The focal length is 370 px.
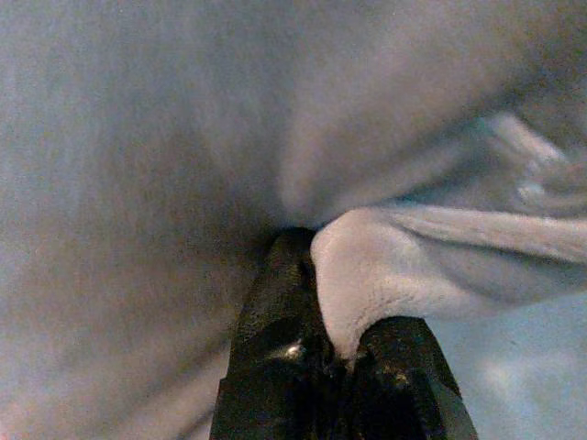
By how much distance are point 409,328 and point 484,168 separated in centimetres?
3.2

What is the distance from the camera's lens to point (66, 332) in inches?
3.35

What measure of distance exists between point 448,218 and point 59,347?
9.1 centimetres

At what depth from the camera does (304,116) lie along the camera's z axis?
64 millimetres

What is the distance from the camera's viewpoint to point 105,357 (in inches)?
3.50

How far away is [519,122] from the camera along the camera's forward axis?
0.209ft

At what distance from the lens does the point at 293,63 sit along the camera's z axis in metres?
0.060

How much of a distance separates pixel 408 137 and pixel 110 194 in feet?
0.179

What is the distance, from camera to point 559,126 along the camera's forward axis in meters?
0.063

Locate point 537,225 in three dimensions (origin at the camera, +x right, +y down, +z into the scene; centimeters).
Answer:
(4.3, 0.1, 6.5)

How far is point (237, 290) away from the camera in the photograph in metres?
0.089

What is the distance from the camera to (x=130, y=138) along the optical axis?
0.064 m

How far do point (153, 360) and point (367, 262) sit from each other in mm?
59

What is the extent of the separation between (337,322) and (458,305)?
0.023 m

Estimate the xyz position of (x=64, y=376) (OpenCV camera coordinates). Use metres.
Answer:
(-0.055, 0.039, 0.090)

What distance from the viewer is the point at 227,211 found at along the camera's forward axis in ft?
0.249

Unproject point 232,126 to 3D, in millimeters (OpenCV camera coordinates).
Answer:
(-10, -16, 65)

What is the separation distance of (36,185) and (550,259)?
0.095m
